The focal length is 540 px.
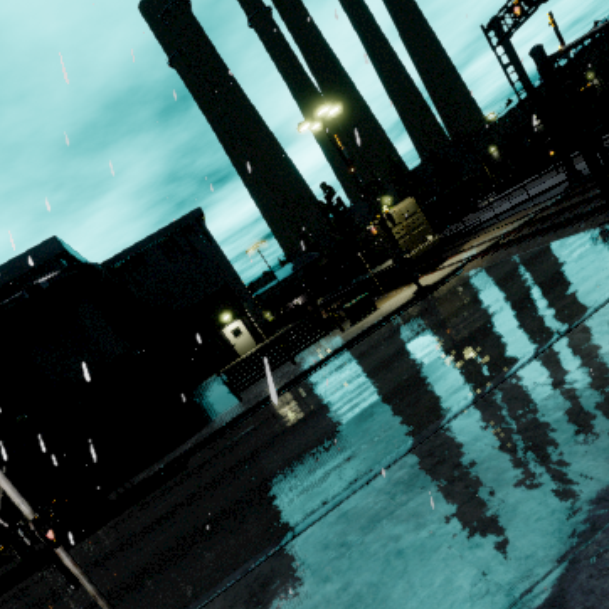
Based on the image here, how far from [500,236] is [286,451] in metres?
17.4

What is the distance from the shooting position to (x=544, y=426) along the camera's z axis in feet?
18.2

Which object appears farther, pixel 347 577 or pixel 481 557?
pixel 347 577

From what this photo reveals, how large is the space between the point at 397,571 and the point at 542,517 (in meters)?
1.44

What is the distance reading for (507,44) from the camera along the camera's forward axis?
27.3 metres

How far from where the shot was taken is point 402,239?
102ft

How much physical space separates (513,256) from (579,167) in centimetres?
2070

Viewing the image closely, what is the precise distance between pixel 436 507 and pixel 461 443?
1.32 meters

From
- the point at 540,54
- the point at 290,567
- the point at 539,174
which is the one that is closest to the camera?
the point at 540,54

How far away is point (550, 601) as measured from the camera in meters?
3.23

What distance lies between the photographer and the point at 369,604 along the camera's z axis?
175 inches

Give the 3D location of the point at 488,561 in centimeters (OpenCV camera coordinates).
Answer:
(151, 209, 401)

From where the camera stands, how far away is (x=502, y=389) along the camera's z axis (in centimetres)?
732

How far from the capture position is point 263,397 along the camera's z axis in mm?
22680

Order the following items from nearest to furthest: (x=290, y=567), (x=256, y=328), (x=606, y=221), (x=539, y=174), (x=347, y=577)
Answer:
1. (x=347, y=577)
2. (x=290, y=567)
3. (x=606, y=221)
4. (x=256, y=328)
5. (x=539, y=174)

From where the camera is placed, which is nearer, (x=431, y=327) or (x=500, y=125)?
(x=431, y=327)

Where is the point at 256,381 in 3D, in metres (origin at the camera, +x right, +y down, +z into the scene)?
(-2.68, 4.65, 31.89)

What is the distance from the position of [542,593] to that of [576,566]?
1.01 ft

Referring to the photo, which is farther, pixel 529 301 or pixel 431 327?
pixel 431 327

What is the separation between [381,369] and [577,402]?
9.59 meters

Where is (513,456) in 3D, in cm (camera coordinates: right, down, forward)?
(223, 162, 534)

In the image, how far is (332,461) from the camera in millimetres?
9887

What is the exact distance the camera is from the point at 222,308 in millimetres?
41026
